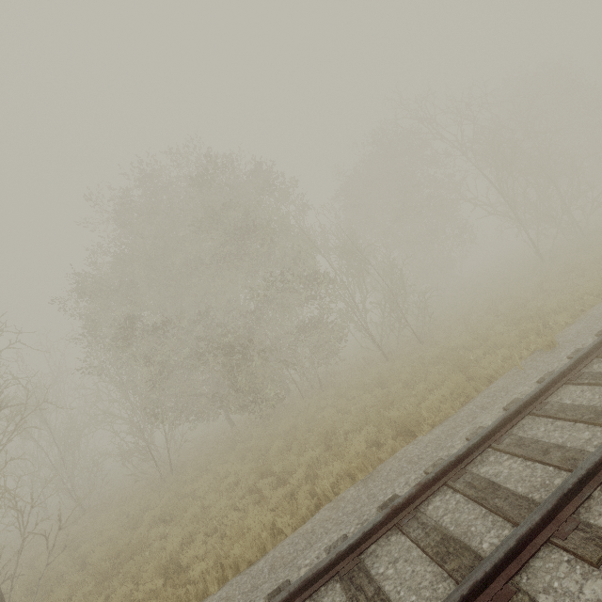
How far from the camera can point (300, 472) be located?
7.86 metres

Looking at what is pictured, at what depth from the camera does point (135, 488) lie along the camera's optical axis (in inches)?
637

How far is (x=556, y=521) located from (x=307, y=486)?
5.18m

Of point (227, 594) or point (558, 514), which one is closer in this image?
point (558, 514)

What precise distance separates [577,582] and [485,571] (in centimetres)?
70

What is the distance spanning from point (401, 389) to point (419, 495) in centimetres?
634

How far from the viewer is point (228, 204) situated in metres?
13.8

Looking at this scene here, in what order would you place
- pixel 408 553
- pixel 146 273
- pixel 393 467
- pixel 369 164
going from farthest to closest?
pixel 369 164
pixel 146 273
pixel 393 467
pixel 408 553

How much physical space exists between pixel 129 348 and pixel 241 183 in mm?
10776

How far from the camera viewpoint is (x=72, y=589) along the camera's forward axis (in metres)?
8.34

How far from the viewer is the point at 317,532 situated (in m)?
5.21

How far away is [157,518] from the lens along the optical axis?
10344mm

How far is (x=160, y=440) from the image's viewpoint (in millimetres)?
32562

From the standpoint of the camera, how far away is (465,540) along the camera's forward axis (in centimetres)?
353

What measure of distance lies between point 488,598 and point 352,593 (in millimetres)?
1535

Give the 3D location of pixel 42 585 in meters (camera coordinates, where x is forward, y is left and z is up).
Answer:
(9.70, 8.32, -9.17)

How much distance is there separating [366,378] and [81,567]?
12.3 meters

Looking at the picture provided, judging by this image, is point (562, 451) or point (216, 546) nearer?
point (562, 451)

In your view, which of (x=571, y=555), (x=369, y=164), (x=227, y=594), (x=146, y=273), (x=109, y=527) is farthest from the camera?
(x=369, y=164)

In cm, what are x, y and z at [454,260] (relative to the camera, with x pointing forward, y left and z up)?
(2961, -1513, 403)

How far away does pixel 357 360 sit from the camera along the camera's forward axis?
58.9 ft
